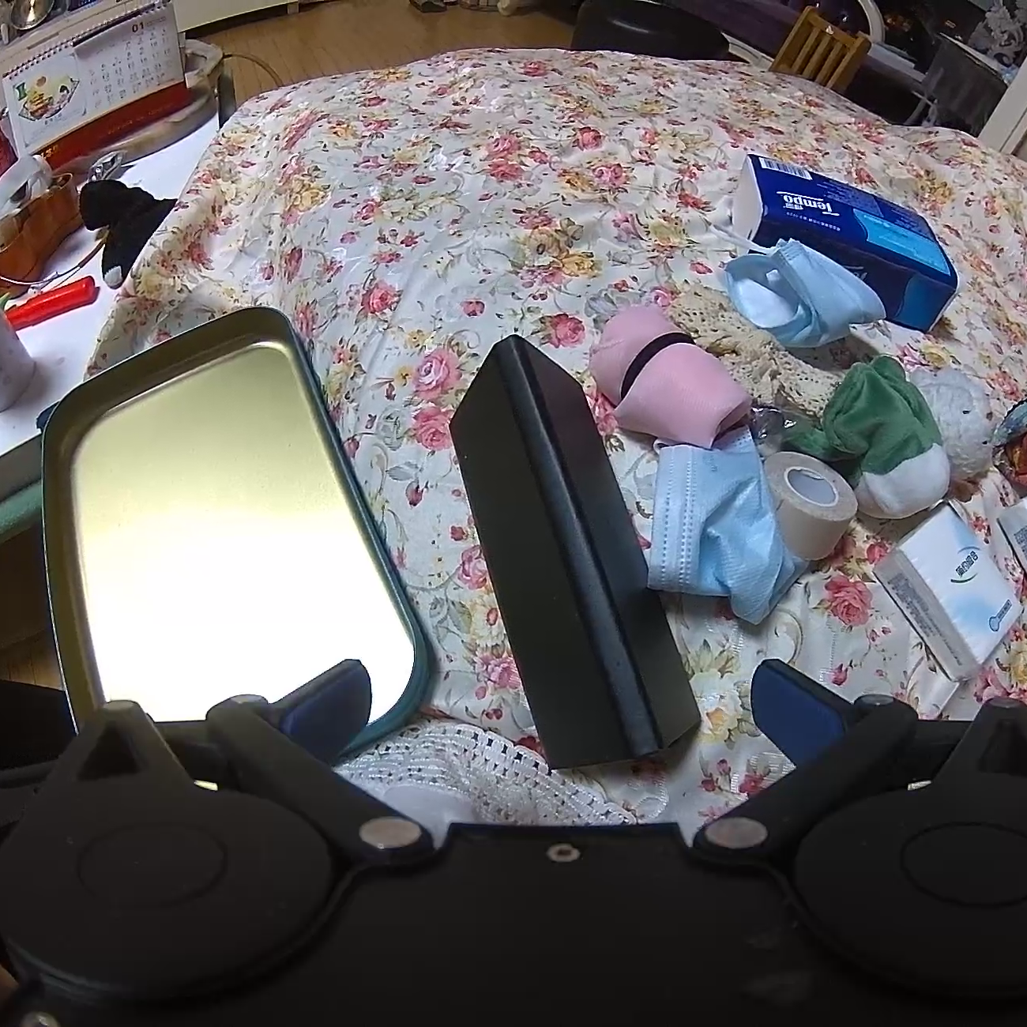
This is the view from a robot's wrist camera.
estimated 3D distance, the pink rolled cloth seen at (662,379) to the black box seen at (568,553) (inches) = 3.9
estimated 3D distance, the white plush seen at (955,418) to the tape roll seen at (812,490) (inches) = 4.2
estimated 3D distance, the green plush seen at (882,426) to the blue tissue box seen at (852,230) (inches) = 6.8
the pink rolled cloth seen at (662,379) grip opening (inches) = 2.1
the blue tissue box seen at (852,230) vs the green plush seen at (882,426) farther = blue tissue box
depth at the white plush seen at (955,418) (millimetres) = 263
